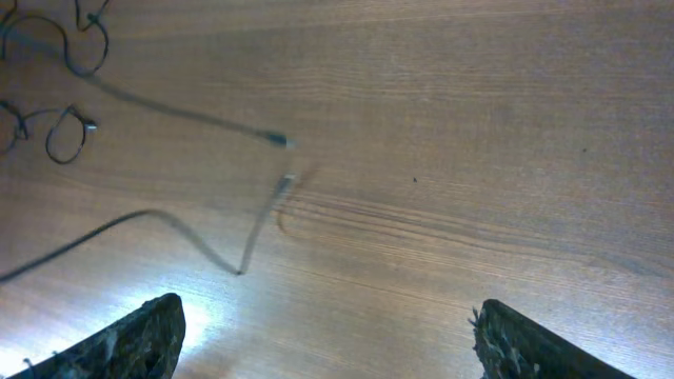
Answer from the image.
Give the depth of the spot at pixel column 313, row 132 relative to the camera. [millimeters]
467mm
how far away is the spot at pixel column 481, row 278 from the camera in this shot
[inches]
15in
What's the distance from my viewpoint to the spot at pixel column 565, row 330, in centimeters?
36cm
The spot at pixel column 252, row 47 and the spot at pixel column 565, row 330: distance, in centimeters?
54cm
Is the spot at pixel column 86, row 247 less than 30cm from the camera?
no
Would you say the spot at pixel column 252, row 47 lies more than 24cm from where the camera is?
yes
